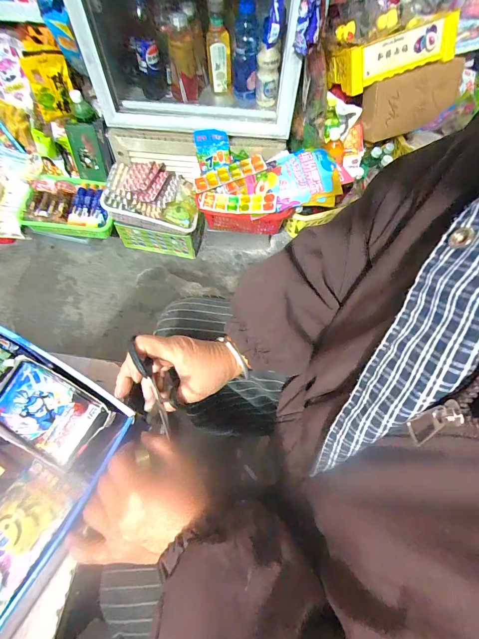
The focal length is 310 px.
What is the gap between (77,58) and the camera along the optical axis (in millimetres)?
775

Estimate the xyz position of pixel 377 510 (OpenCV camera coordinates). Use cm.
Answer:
(7.3, 10.1, 16.4)

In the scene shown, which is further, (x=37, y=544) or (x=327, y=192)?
(x=327, y=192)

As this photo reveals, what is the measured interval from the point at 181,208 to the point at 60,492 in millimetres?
795

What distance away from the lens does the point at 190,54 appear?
0.808 m

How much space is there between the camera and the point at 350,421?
180 millimetres

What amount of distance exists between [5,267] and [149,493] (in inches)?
38.26

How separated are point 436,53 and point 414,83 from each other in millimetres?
72

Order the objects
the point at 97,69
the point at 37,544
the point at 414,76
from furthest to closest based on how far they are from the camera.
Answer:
the point at 414,76 > the point at 97,69 > the point at 37,544

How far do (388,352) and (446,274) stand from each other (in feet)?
0.153

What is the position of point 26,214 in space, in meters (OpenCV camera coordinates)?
(-0.610, -0.300, 0.887)

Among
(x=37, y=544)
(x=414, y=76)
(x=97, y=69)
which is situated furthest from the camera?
(x=414, y=76)

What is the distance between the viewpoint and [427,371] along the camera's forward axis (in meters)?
0.143

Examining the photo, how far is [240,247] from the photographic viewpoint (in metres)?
1.048

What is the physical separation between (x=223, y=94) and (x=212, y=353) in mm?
908

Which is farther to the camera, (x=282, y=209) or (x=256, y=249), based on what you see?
(x=256, y=249)

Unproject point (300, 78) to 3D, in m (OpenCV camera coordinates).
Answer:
(0.145, -0.572, 0.737)

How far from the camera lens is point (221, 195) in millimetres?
869

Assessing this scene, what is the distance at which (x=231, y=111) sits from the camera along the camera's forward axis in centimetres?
84.0

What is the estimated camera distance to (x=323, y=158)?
836 mm

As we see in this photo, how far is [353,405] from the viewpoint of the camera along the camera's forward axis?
0.182 m

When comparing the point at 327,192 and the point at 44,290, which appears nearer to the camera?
the point at 327,192

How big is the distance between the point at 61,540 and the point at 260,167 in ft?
2.910
